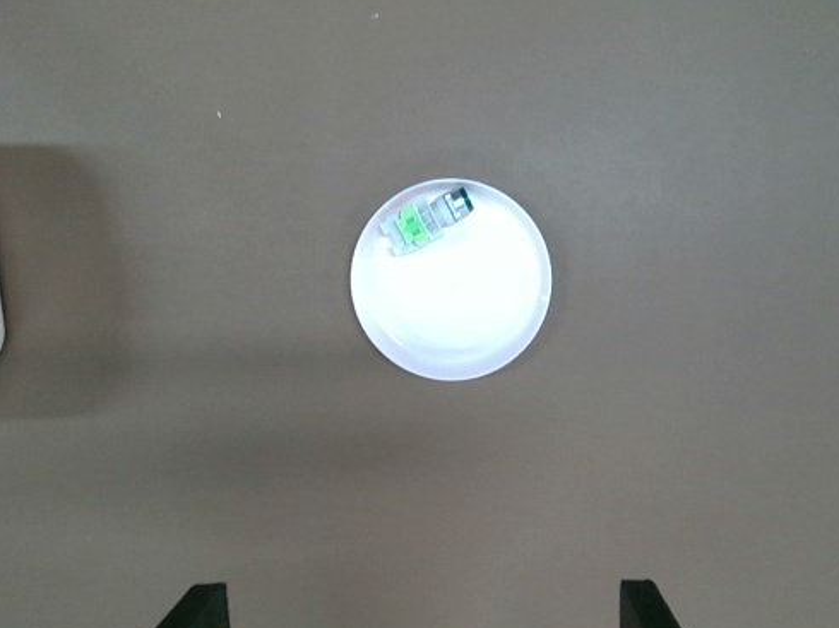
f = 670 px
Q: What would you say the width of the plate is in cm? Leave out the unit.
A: 18
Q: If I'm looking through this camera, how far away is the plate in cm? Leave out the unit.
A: 63
